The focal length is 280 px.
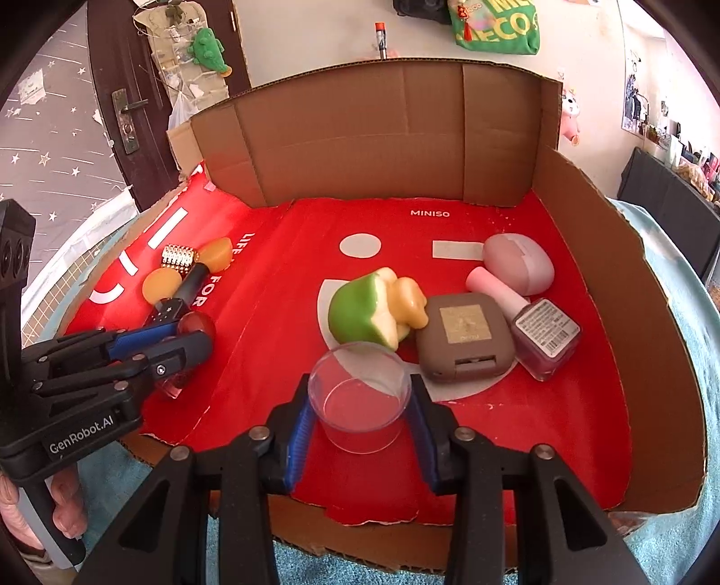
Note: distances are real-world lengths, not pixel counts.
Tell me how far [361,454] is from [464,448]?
0.06m

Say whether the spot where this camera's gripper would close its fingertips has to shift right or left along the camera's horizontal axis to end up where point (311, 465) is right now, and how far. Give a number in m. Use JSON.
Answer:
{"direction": "left", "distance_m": 0.023}

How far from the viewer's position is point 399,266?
190 millimetres

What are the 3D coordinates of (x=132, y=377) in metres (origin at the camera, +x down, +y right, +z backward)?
(0.028, -0.100, -0.087)

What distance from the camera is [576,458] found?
0.274 ft

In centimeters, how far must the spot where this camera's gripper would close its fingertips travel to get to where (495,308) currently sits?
7.8

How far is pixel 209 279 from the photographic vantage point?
0.21 m

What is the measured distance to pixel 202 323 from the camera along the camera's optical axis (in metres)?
0.15

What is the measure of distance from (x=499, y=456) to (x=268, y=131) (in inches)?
11.65

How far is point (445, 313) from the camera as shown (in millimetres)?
132

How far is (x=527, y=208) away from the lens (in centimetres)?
20.2

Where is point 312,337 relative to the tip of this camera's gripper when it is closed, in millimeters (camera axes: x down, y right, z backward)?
(-22, -28, -26)

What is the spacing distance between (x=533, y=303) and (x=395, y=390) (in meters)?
0.09

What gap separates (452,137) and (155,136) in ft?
3.40

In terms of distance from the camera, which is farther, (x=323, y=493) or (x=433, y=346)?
(x=433, y=346)

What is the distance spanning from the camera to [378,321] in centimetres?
11.9

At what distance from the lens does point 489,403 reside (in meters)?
0.12

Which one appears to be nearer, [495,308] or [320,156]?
[495,308]

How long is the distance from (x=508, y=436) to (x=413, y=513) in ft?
0.18

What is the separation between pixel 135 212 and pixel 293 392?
0.90 meters

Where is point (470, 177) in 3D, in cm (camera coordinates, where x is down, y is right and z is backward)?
(-12.1, 9.8, -21.3)

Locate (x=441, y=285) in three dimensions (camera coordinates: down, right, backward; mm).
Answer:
(-18, 52, -173)

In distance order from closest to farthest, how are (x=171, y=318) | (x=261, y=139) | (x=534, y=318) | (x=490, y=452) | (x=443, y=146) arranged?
(x=490, y=452) < (x=534, y=318) < (x=171, y=318) < (x=443, y=146) < (x=261, y=139)

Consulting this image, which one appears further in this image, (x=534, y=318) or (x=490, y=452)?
(x=534, y=318)

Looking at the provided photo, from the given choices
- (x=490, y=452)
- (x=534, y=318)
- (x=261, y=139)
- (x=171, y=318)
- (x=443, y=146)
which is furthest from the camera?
(x=261, y=139)

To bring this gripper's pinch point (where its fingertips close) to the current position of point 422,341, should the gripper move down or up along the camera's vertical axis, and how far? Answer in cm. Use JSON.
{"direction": "up", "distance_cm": 2.3}

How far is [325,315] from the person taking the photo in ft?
0.54
